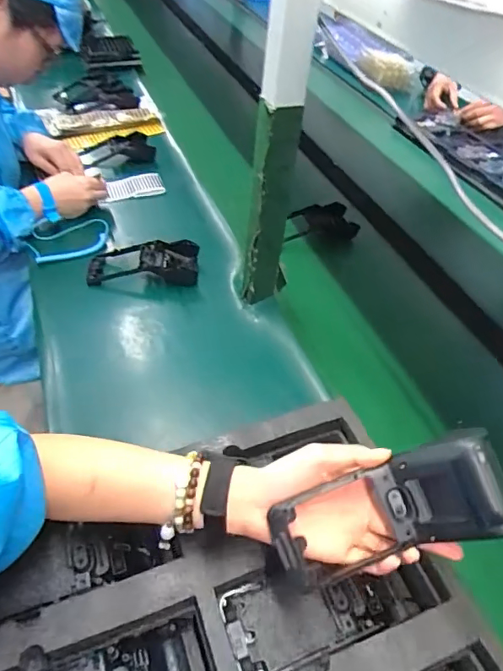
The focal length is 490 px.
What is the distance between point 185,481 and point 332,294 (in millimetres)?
525

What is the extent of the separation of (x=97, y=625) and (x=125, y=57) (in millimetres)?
1612

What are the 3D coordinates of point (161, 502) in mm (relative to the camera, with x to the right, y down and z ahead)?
(-76, 141, 415)

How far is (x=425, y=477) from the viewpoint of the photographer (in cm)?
37.7

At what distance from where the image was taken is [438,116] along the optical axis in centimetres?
138.4

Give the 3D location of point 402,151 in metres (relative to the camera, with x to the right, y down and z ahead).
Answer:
(0.425, -0.517, 1.383)

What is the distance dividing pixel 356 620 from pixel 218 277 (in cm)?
54.8

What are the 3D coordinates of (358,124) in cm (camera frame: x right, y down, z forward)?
(31.0, -61.1, 142.4)

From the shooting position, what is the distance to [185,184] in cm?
103.7

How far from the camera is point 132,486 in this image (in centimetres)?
42.1

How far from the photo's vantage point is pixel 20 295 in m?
1.004

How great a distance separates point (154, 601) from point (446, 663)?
248 mm

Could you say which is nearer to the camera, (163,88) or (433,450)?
(433,450)

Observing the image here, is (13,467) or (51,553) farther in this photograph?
(51,553)

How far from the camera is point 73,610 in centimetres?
40.7

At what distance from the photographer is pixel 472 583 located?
566mm

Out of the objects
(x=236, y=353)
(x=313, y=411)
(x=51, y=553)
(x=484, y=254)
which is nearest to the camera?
(x=51, y=553)

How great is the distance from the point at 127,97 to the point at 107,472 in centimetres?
113.6

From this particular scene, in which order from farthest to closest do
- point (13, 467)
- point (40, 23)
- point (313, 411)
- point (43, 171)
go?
point (43, 171) → point (40, 23) → point (313, 411) → point (13, 467)

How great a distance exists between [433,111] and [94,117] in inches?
36.80

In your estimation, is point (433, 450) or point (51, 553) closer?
point (433, 450)

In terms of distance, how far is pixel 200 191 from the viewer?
1002mm

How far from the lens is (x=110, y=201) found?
0.981m
